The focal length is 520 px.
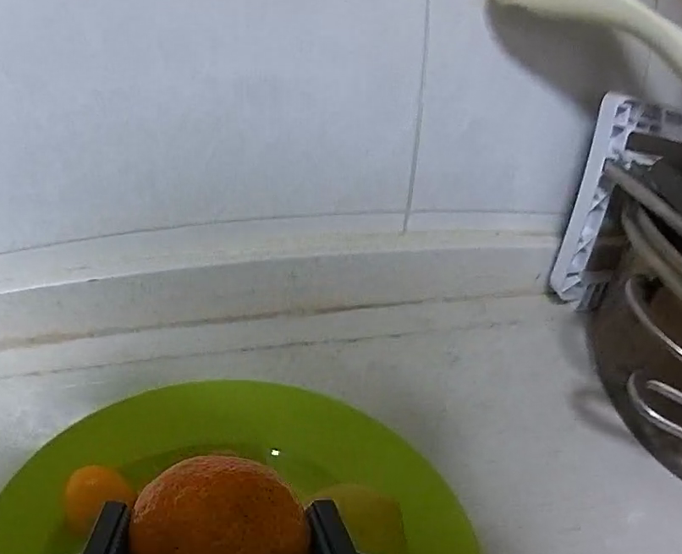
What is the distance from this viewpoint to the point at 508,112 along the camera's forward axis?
319 millimetres

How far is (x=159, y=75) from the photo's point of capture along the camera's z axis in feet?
0.818

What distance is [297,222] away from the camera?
325mm

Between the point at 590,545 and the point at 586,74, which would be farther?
the point at 586,74

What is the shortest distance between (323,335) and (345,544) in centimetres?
23.7

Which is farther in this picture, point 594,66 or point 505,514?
point 594,66

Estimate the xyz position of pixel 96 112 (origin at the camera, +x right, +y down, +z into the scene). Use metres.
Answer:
(-0.124, -0.093, 0.249)

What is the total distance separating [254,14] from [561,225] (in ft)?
0.878

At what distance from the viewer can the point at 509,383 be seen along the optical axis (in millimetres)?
313

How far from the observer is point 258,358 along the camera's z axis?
0.308 m

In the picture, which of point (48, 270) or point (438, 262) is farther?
point (438, 262)

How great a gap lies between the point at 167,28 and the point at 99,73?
0.042 m

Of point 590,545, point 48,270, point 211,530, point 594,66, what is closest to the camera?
point 211,530

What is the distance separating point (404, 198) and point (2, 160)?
0.245 metres

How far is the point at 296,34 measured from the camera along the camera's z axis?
25.9cm

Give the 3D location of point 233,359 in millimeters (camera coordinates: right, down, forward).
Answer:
(-64, 49, 304)

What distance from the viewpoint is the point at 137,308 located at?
306mm

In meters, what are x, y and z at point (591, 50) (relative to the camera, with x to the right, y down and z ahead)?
(0.177, -0.158, 0.304)

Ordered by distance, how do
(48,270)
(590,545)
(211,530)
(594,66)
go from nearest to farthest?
1. (211,530)
2. (590,545)
3. (48,270)
4. (594,66)

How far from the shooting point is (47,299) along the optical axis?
11.12 inches

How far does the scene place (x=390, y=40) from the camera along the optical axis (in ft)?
0.901

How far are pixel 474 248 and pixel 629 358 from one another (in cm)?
12.8

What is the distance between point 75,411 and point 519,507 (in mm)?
247
